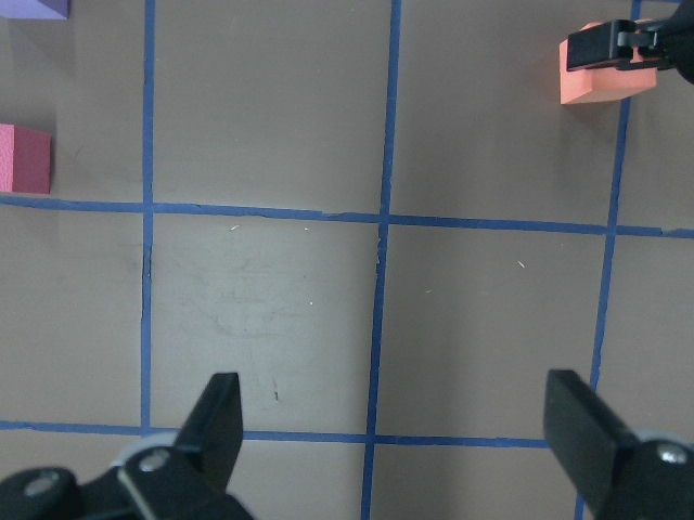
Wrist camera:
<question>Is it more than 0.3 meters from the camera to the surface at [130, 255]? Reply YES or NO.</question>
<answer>YES</answer>
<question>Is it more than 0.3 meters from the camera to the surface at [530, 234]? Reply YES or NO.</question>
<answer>YES</answer>
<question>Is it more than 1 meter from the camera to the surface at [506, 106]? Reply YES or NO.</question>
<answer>NO</answer>
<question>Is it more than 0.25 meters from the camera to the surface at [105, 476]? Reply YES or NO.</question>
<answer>NO</answer>
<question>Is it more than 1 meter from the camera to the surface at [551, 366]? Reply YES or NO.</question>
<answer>NO</answer>
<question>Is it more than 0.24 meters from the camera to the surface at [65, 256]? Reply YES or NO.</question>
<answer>YES</answer>
